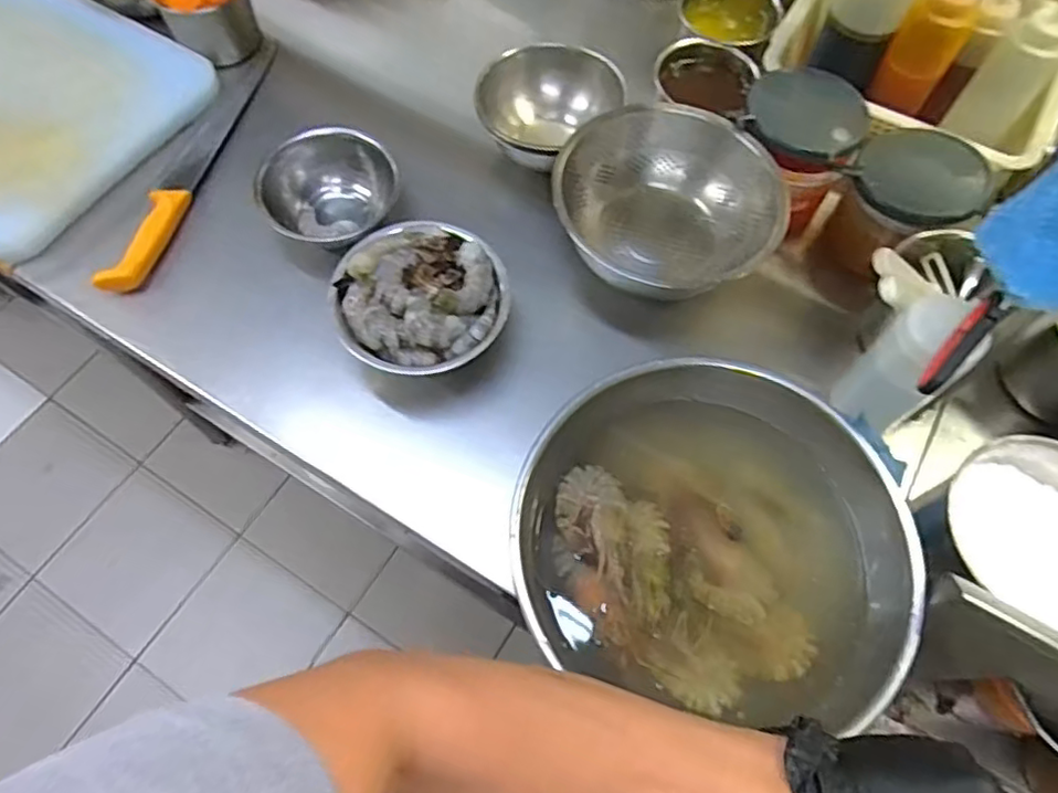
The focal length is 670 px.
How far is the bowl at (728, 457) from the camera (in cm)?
56.7
